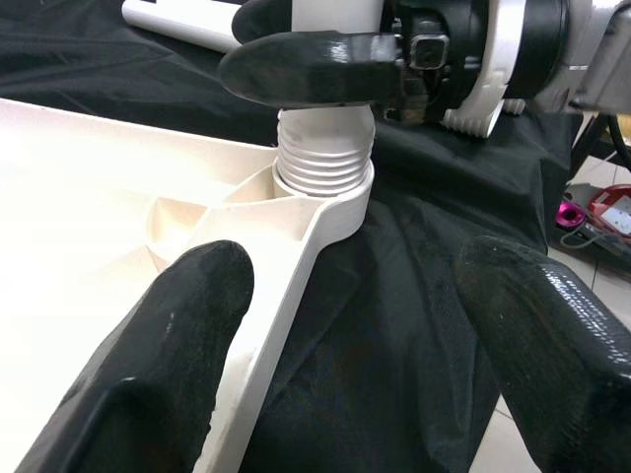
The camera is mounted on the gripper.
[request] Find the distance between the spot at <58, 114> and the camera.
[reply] Approximately 24 centimeters.
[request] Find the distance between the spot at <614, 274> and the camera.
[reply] Approximately 98 centimeters.
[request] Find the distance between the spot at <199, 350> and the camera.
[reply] Approximately 7 centimeters.
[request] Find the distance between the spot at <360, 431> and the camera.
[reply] Approximately 17 centimeters.
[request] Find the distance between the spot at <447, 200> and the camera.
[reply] Approximately 26 centimeters.
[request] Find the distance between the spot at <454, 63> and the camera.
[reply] Approximately 14 centimeters.
